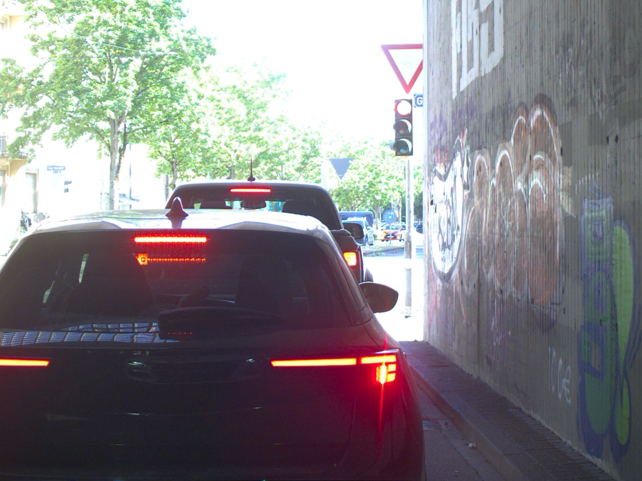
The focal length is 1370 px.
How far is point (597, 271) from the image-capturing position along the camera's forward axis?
8050 mm

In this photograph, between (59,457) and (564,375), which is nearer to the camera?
(59,457)

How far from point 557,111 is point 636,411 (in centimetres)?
266

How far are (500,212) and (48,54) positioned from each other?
50.6 m

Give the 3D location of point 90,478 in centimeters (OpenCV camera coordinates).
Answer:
(-73, 75, 434)

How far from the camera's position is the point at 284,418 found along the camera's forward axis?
178 inches

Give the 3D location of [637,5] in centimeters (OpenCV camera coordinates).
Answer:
(162, -120, 707)

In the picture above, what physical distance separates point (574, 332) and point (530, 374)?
1430 mm

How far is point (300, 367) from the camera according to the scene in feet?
14.1

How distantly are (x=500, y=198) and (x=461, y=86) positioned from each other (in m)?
2.65

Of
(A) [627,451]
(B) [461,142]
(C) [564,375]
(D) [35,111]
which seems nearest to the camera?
(A) [627,451]

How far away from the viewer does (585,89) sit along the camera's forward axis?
8289 millimetres

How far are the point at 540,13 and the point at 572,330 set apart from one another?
238 centimetres

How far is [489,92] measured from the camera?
12.0 meters

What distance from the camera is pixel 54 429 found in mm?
4306

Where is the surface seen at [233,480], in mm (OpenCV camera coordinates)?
(-271, 739, 4254)

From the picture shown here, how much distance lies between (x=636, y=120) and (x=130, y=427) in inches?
148

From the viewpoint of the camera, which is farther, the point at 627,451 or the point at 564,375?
the point at 564,375

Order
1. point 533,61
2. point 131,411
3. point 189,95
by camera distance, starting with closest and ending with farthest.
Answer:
point 131,411, point 533,61, point 189,95

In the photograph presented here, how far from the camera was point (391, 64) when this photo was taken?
775 inches

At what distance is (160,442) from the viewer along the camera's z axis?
4334 millimetres

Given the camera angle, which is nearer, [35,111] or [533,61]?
[533,61]

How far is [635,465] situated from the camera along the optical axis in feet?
23.5
